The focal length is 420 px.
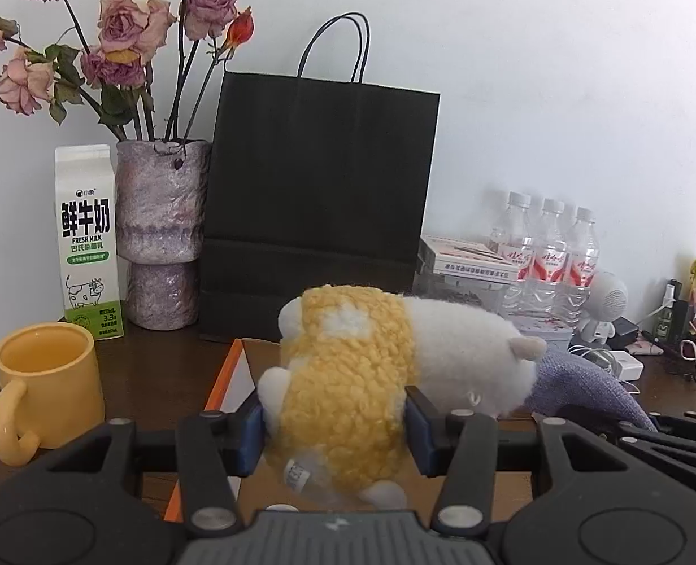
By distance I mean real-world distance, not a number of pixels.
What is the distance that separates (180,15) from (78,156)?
0.197 m

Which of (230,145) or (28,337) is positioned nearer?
(28,337)

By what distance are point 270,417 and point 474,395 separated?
85mm

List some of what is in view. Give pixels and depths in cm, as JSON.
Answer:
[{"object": "yellow mug", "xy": [47, 384], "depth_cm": 25.2}, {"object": "milk carton", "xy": [87, 242], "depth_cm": 41.2}, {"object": "plush sheep", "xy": [358, 378], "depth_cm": 12.6}]

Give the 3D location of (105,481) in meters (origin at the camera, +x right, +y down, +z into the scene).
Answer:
(-0.045, 0.037, 0.063)

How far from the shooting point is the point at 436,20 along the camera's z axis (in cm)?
51.4

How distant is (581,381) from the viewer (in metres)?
0.188

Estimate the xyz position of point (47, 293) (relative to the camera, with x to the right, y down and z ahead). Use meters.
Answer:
(-0.514, 0.016, 0.591)

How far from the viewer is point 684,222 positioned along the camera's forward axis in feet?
2.057

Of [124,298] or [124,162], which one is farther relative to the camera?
[124,298]

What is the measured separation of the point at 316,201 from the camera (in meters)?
0.476

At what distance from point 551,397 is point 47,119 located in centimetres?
73.5

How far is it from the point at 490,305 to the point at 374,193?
0.695 feet

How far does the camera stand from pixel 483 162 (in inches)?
22.87

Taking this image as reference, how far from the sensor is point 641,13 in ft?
1.657

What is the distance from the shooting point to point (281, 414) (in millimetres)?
117

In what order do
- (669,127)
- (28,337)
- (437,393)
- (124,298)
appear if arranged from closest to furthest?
(437,393)
(28,337)
(124,298)
(669,127)

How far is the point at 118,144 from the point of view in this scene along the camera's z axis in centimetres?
43.7
